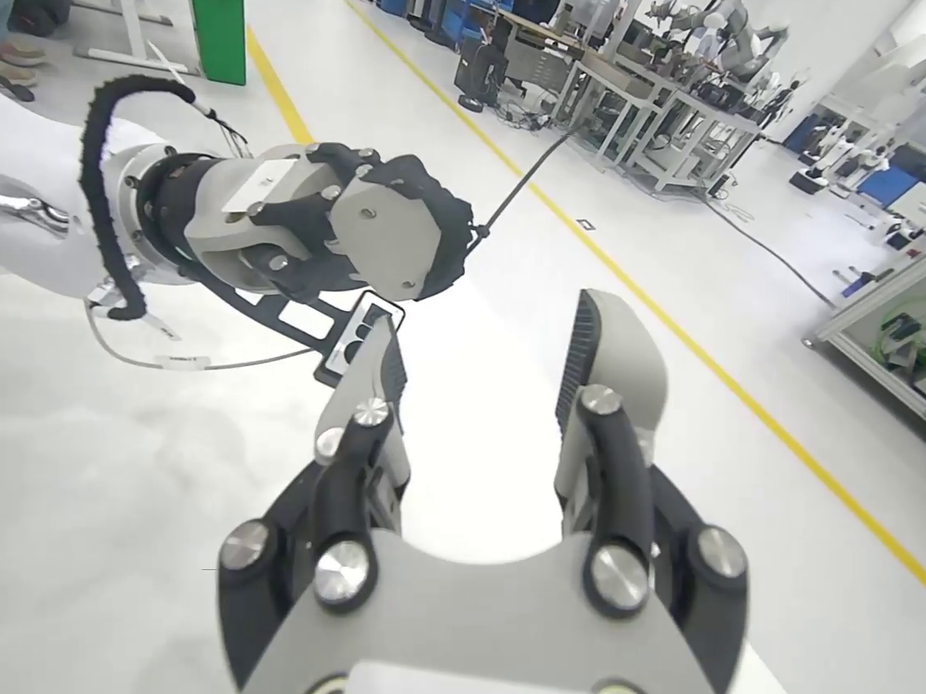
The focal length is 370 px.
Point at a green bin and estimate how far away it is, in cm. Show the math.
Location: (217, 20)
Edges: (194, 25), (245, 15)
Span in pixels = √((245 - 194)² + (25 - 15)²) = 52 px
Actual span ≈ 26.4 cm
Distance from the camera = focal length × actual span / span in pixels = 370 × 26.4 / 52 = 187.8 cm
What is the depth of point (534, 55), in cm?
370.3
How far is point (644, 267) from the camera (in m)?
2.525
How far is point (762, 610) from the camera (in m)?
1.174
